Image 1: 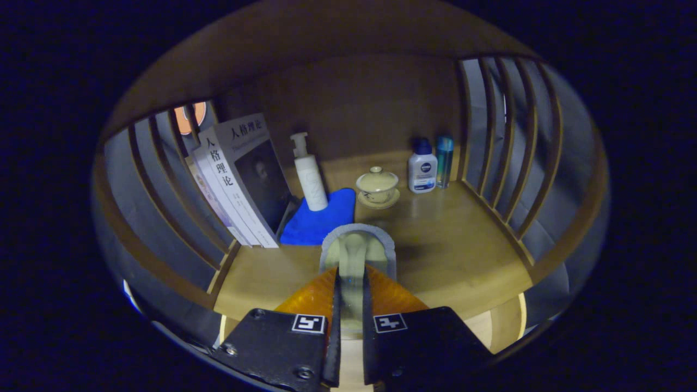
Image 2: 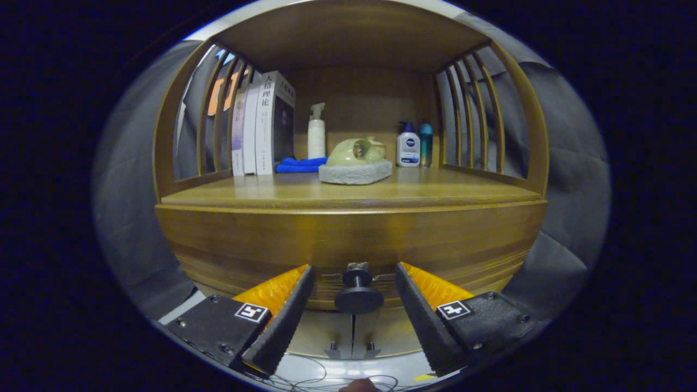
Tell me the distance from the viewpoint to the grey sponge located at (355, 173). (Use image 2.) 18.7 centimeters.
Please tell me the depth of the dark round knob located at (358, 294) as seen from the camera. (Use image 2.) 10.4 centimeters.
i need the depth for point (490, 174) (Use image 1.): 25.4 centimeters.
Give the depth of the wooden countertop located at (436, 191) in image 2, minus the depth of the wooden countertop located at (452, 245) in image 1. -8.8 centimeters.
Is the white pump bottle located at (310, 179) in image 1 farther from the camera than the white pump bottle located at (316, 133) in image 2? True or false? False.
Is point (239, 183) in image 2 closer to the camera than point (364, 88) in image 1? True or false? True.
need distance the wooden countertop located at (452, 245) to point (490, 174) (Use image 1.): 17.3 centimeters.
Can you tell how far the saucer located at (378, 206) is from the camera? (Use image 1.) 34.2 centimeters.
